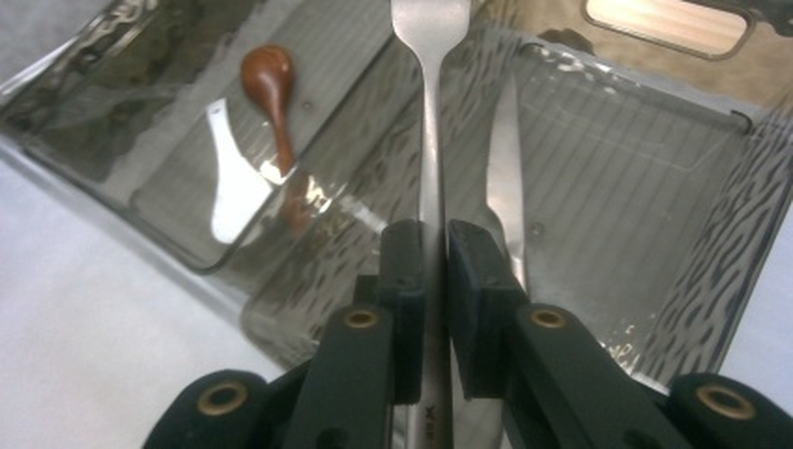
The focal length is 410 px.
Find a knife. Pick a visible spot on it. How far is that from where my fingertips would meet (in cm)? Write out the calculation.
Where the fingertips would meet: pixel (427, 256), depth ≈ 11.2 cm
Knife: pixel (505, 167), depth ≈ 25.2 cm
Forward = object depth - fingertip depth = 25.2 - 11.2 = 14.0 cm
Right of the fingertips ≈ 6.0 cm
Down from the fingertips ≈ -4.5 cm
Total distance = √(forward² + right² + down²) = √(14.0² + 6.0² + (-4.5)²) = 15.9 cm
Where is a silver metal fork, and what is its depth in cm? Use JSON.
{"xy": [431, 21], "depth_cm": 15.5}
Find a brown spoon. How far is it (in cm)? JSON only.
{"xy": [268, 70], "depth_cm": 29.5}
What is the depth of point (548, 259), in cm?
22.9
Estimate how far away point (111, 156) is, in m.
0.29
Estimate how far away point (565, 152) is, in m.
0.26
